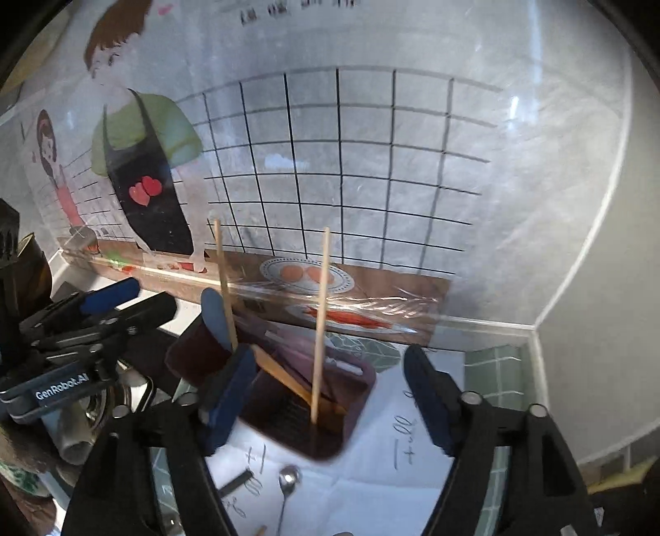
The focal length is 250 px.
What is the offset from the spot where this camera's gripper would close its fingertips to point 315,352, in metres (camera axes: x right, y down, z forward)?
(-0.012, 0.021, 0.066)

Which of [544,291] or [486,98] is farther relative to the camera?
[544,291]

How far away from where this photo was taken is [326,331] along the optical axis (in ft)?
1.108

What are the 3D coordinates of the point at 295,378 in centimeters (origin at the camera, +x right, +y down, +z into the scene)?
(-3.2, 9.4, 22.9)

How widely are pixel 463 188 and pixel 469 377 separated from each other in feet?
0.768

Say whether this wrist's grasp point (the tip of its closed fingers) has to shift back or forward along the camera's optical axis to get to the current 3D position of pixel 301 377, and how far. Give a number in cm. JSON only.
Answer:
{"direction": "forward", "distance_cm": 10.2}

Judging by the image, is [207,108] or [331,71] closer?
[331,71]

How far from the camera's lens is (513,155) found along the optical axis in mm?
141

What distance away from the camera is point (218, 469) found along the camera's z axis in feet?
0.698

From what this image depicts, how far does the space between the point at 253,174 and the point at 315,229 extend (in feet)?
0.267

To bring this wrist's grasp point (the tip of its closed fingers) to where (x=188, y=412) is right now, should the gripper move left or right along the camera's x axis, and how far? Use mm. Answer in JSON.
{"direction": "left", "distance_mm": 48}

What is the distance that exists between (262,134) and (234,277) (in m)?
0.205

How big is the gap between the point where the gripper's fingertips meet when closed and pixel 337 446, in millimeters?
88

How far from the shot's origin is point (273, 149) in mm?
195

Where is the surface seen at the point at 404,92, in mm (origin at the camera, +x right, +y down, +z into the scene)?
(54, -133, 138)

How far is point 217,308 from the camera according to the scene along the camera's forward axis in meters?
0.234

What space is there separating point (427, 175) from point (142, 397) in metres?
0.434

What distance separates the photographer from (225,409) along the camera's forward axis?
7.8cm

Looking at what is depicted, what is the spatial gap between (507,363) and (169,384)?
1.511 ft

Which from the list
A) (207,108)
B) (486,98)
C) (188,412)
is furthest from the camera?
(207,108)

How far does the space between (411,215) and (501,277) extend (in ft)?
0.407

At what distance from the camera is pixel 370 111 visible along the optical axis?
156 millimetres

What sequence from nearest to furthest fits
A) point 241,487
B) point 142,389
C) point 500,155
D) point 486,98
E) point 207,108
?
point 486,98
point 500,155
point 207,108
point 241,487
point 142,389

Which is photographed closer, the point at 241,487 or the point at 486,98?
the point at 486,98

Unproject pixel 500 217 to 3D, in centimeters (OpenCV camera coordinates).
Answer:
(15.2, -5.5, 18.3)

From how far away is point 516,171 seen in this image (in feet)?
0.490

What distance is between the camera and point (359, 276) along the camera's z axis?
27.7 centimetres
